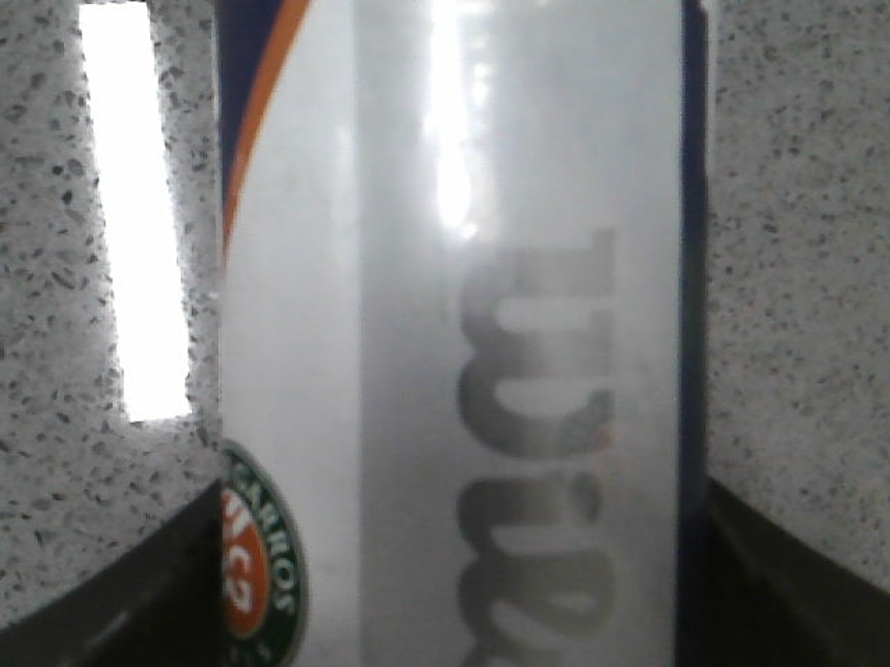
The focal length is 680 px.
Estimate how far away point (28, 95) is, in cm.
13.5
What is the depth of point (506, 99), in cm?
6.8
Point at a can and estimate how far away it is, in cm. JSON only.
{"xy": [462, 374], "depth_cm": 6.9}
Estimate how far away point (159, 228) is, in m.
0.140
